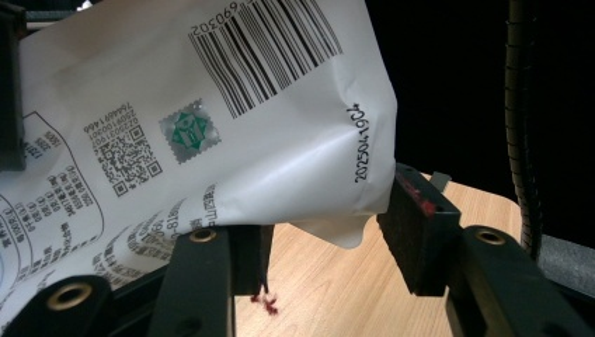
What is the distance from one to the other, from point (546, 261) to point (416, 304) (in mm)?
1066

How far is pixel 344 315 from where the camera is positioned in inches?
9.11

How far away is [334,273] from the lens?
266 mm

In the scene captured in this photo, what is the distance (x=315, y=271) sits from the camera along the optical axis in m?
0.267

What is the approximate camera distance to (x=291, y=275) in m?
0.263

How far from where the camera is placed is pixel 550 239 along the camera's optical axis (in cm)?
107.0

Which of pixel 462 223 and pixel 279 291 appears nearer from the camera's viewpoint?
pixel 279 291

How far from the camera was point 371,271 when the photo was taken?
10.49 inches

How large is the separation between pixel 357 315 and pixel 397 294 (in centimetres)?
4.1

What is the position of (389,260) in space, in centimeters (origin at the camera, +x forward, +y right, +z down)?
(27.8, 8.4, 8.4)

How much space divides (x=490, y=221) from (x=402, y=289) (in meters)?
0.144

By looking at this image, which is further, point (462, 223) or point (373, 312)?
point (462, 223)

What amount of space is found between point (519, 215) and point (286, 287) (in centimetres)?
26.4

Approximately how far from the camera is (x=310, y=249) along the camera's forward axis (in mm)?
290

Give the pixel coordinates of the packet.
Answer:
(209, 120)

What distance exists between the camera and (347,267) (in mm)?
271

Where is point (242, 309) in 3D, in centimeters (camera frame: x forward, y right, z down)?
(23.6, -4.3, 10.9)
